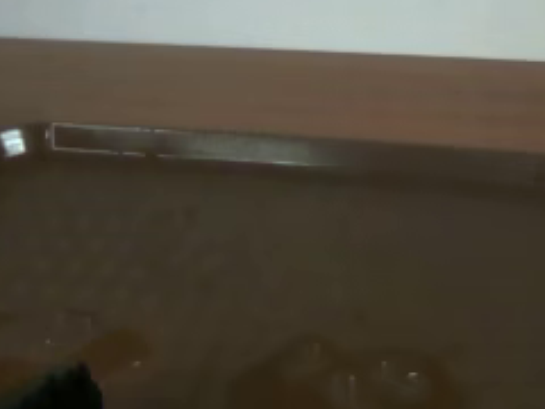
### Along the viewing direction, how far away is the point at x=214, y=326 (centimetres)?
Looking through the camera, the point at x=214, y=326 is about 36.8 cm away.

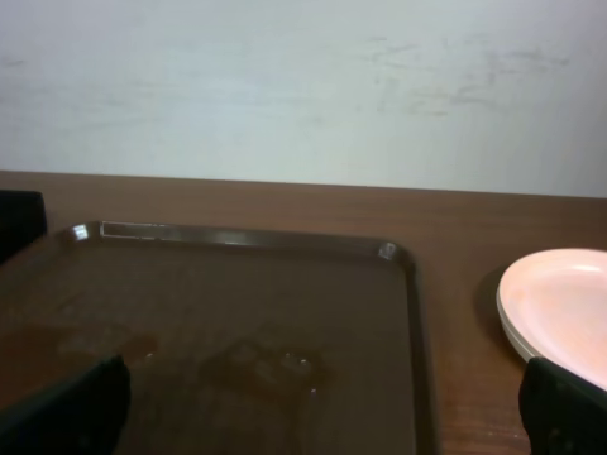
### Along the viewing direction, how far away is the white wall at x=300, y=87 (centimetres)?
Looking through the camera, the white wall at x=300, y=87 is about 56.9 cm away.

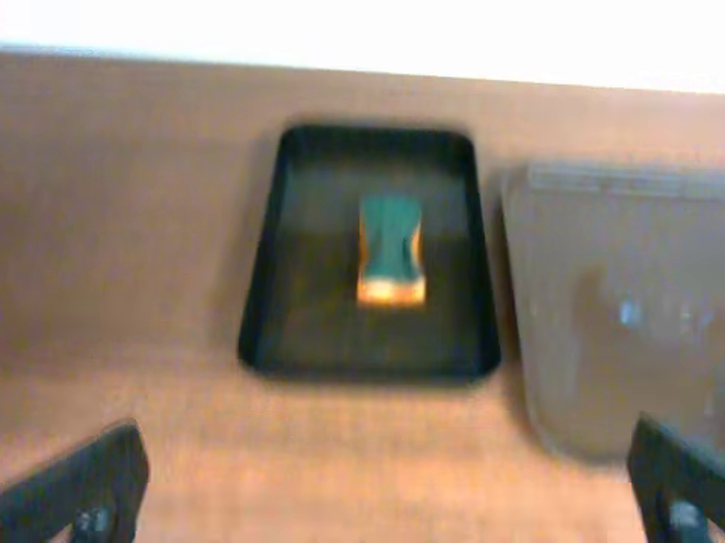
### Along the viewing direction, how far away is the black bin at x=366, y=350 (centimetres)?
Looking through the camera, the black bin at x=366, y=350 is about 38.0 cm away.

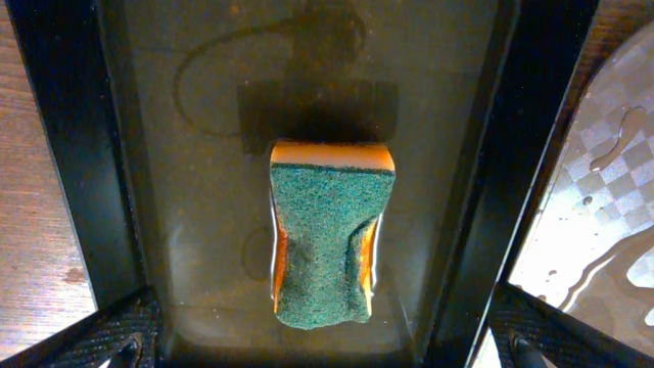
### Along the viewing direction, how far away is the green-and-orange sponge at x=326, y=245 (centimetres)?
Looking through the camera, the green-and-orange sponge at x=326, y=245 is about 15.3 cm away.

